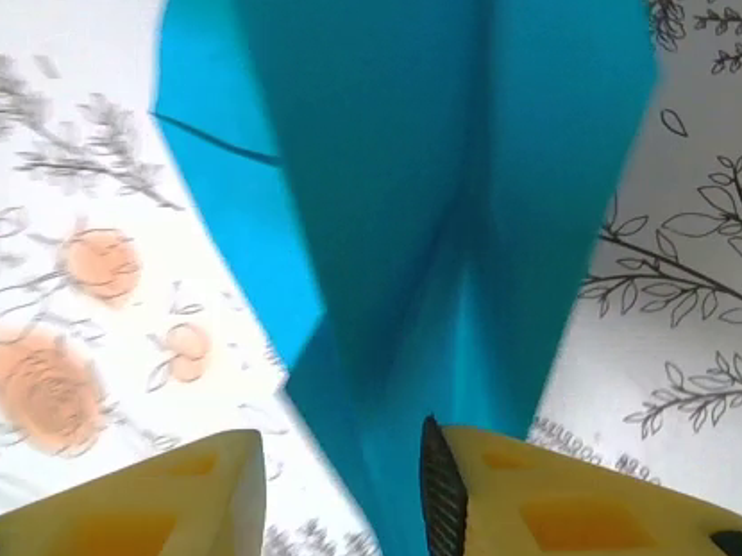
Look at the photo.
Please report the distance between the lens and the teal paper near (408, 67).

About 11cm.

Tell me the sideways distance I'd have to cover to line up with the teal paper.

Right by 1cm.

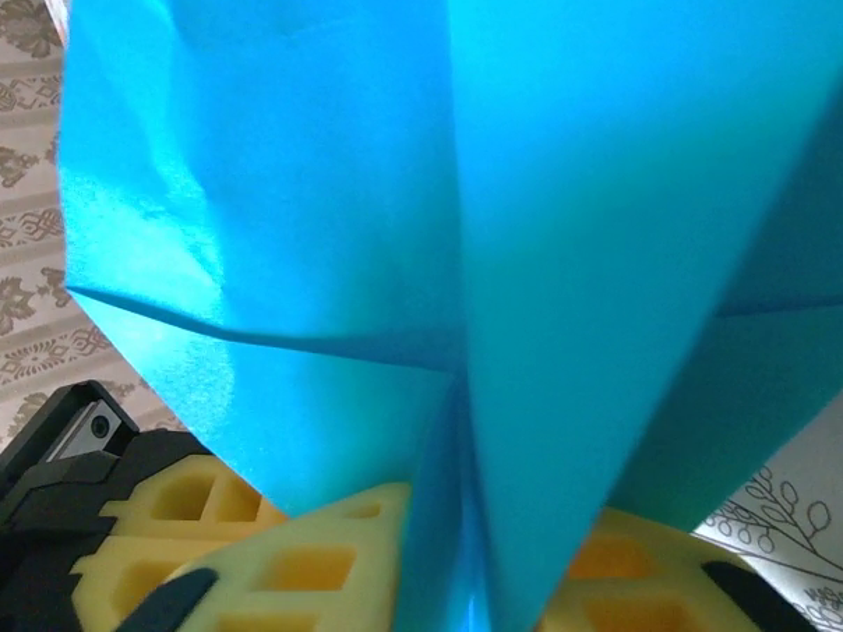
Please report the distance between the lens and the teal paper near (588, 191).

About 5cm.

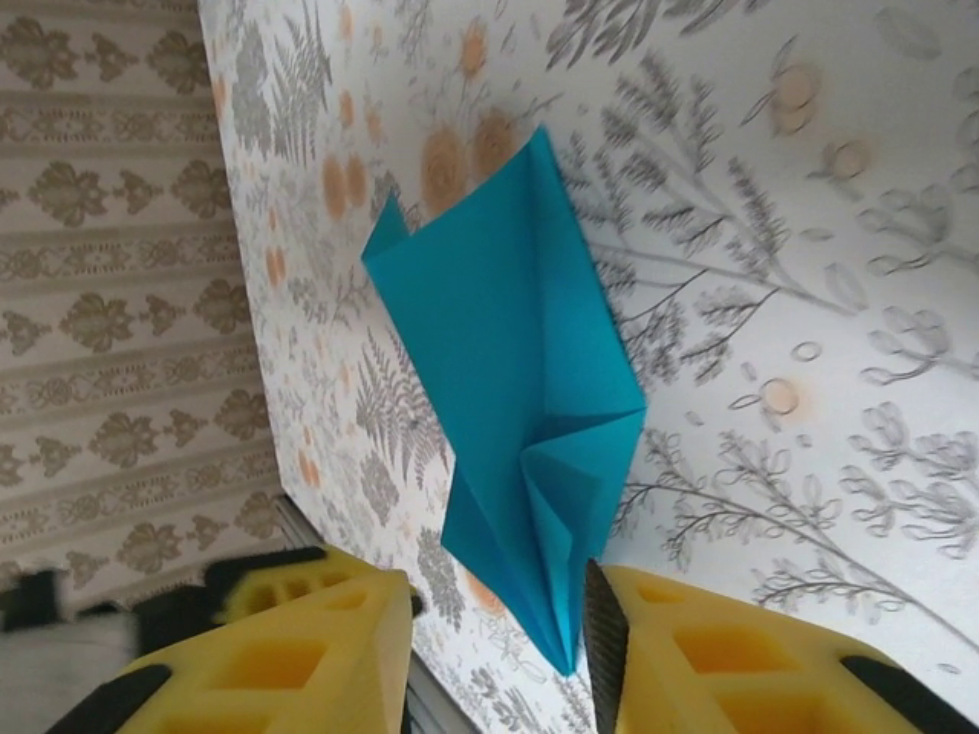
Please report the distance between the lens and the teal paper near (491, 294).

About 19cm.

